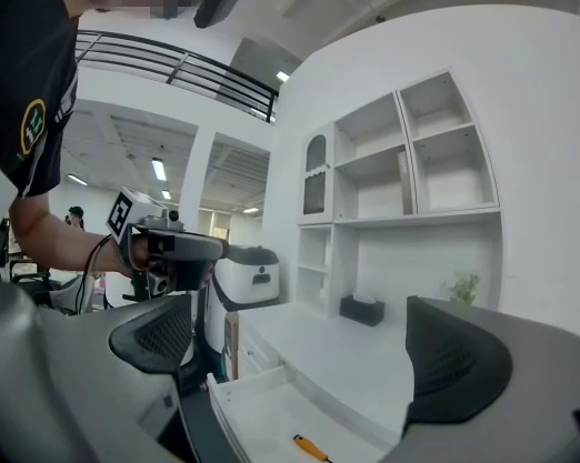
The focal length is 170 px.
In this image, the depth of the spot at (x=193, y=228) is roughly 1.57 m.
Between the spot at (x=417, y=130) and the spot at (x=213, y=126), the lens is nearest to the spot at (x=417, y=130).
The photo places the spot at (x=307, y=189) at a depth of 1.04 m.
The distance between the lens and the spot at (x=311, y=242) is 1.13 m.
